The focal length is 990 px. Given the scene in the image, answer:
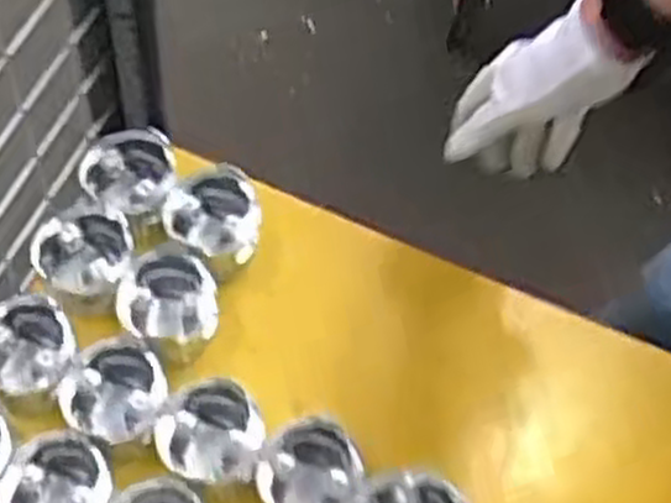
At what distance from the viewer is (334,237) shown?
2.580ft

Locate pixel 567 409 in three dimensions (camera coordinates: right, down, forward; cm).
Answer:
(17.5, 12.1, 76.5)

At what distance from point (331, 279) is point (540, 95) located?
0.766 ft

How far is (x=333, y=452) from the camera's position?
68.3cm

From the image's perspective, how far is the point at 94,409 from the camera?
0.67 metres

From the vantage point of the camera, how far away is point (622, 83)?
64.8 cm

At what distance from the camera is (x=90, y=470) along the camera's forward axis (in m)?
0.67

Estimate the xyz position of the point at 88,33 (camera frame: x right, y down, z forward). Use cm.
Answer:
(-16.9, -14.8, 66.9)

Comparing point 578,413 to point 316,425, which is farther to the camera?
point 578,413

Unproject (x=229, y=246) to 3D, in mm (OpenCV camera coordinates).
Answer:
(-79, -3, 729)

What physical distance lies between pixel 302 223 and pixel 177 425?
200mm

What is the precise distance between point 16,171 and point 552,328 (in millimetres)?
417

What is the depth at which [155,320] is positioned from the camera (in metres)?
0.71

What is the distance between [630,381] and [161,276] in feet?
1.19

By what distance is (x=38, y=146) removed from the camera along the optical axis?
66.9 cm

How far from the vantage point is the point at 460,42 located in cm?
146.2

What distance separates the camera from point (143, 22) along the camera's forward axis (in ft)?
2.38

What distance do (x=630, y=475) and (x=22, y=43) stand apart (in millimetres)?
519

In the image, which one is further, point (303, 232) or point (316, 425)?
point (303, 232)

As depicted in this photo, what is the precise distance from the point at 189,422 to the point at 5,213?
0.19 metres
